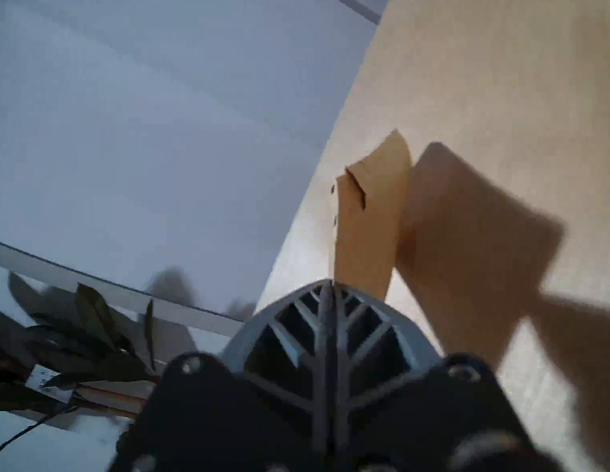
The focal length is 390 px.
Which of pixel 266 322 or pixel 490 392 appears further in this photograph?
pixel 266 322

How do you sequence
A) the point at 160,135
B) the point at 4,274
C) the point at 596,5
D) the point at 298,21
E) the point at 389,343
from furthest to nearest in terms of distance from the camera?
the point at 160,135 → the point at 298,21 → the point at 4,274 → the point at 596,5 → the point at 389,343

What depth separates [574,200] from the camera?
0.534 feet

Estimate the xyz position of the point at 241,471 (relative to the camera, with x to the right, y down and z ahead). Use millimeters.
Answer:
(-10, 36, 59)

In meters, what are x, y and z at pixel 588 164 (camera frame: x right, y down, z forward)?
(0.132, -0.031, 0.160)

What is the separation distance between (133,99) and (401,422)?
1.480 metres

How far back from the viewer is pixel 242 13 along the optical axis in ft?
3.988

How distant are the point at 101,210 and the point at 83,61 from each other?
518 mm

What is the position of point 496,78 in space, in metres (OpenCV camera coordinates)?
(0.125, -0.101, 0.230)

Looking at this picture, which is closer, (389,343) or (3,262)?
(389,343)

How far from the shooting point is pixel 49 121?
4.090 ft

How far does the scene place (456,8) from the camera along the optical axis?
295 mm

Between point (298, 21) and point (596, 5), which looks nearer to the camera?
point (596, 5)

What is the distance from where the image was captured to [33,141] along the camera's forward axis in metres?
1.246

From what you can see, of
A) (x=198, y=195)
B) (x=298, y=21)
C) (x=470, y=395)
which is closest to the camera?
(x=470, y=395)

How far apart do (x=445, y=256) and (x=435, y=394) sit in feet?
0.553

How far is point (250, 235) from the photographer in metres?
1.550

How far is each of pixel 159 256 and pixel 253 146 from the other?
53.5 cm

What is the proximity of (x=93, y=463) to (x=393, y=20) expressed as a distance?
1864 mm

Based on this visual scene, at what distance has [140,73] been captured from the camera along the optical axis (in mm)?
1299

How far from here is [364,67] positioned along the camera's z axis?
0.428 meters

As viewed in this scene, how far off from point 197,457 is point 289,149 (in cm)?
150.4

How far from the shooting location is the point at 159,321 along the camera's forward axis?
134.4 cm
